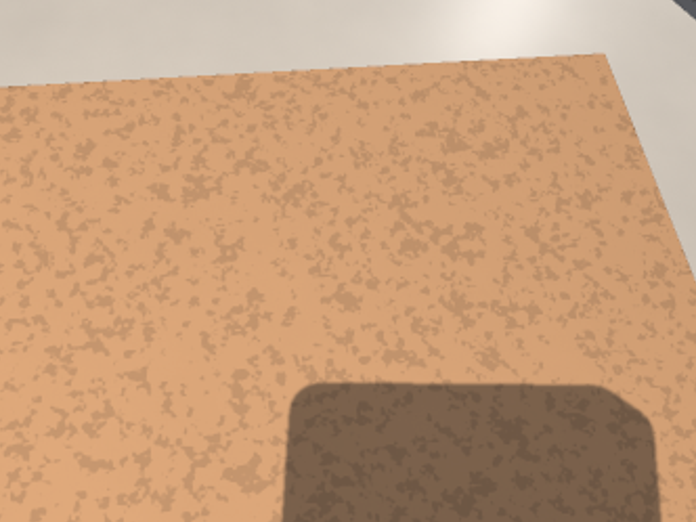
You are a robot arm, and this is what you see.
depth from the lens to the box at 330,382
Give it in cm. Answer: 18.8
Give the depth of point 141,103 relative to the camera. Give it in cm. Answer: 22.1
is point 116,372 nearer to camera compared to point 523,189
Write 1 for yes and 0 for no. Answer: 1
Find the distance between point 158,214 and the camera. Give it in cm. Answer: 20.4
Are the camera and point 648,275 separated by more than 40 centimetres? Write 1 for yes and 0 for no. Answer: 0
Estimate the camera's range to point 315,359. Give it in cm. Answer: 19.0
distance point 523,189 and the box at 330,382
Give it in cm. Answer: 8.8
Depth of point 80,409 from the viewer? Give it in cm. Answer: 17.5
